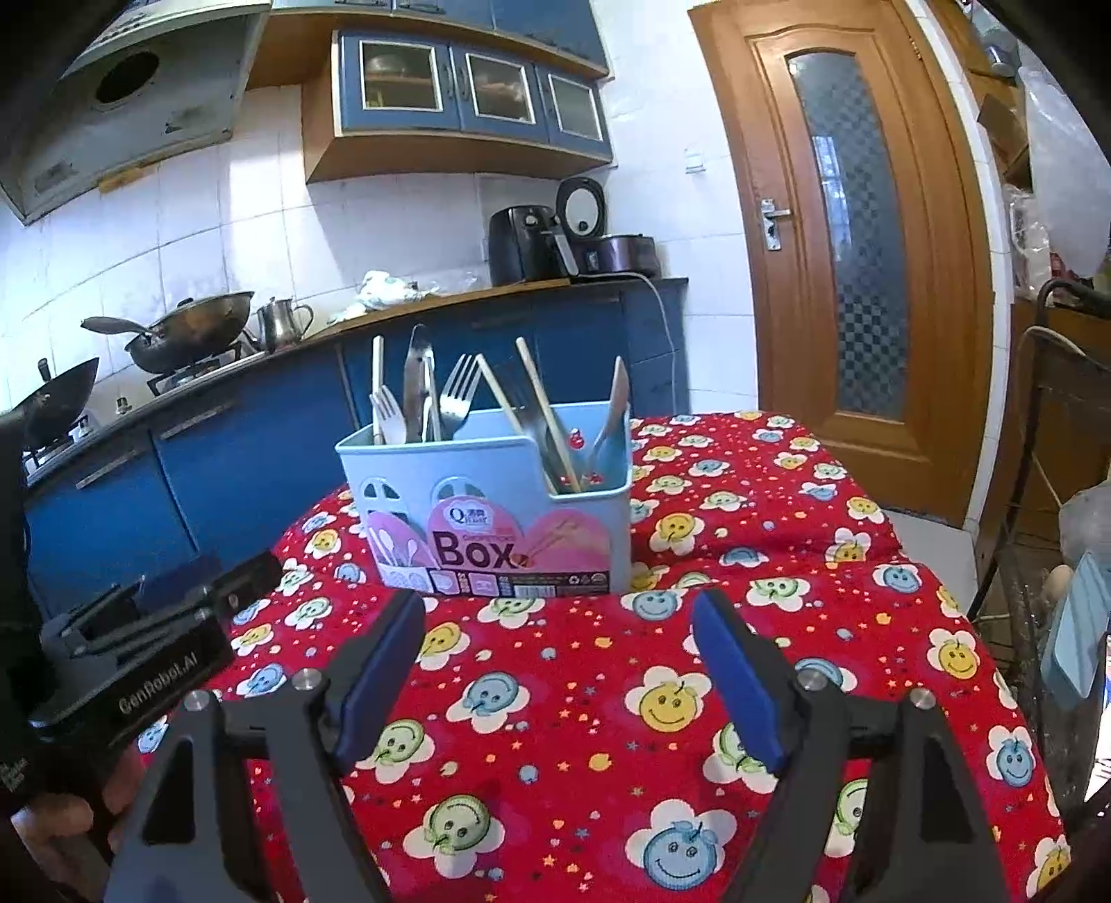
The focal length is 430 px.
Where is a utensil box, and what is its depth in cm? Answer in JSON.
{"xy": [464, 515], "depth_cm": 24.8}
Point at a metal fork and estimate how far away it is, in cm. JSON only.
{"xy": [460, 396], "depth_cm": 31.4}
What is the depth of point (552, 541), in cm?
25.0
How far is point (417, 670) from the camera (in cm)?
21.6
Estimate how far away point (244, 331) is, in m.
0.862
